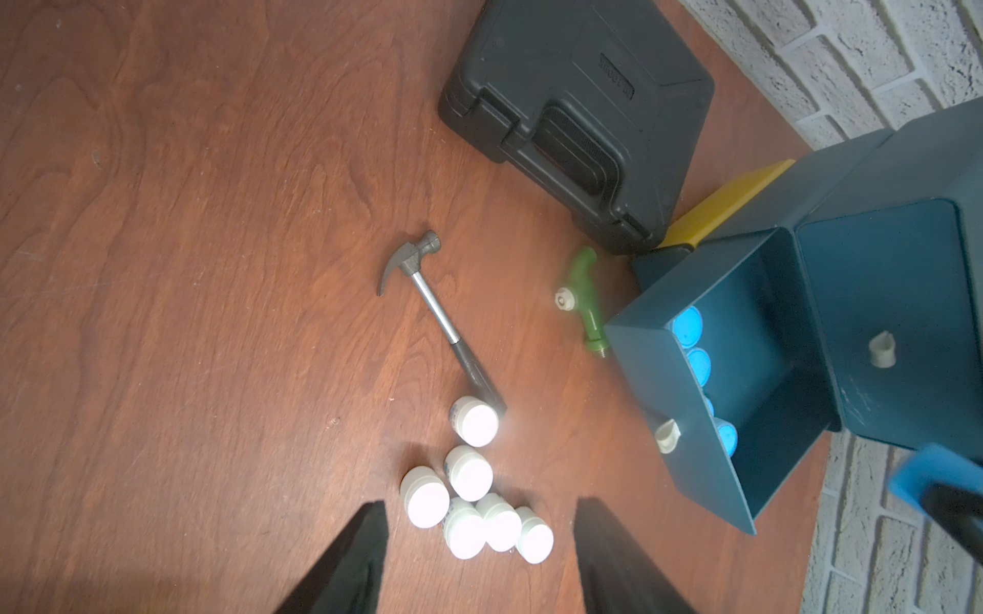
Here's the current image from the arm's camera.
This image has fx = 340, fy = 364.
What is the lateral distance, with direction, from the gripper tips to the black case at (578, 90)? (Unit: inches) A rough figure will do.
Just about 3in right.

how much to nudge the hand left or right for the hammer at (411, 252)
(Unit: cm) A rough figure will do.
Estimate: 6cm left.

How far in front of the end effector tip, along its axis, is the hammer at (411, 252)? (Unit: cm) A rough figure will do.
Estimated 21cm.

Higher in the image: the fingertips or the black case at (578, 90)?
The black case at (578, 90) is higher in the image.

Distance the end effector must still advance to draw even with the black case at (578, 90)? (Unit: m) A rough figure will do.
The black case at (578, 90) is 0.27m ahead.

